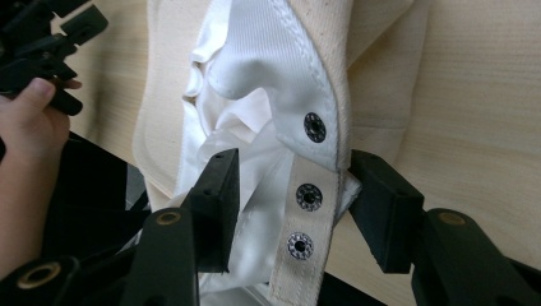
(1) Depth to point (214, 222), please. Measure in mm. Return JSON.
Solution: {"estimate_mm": 74}
(2) Determine the distance from point (334, 51) to point (37, 167). Measure in mm. Return JSON.
Solution: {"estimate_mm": 410}
(3) Determine whether point (294, 78) is positioned farther from the camera than point (230, 282). Return JSON.
Solution: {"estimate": false}
(4) farther from camera: point (334, 51) or point (37, 167)? Return JSON.
Solution: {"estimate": "point (37, 167)"}
(5) what depth is point (425, 292) at
Measure in mm. Return JSON.
Solution: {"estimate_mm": 66}
(6) Looking at this photo, what's the depth of point (445, 233) in mm? Return JSON.
Solution: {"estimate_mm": 62}
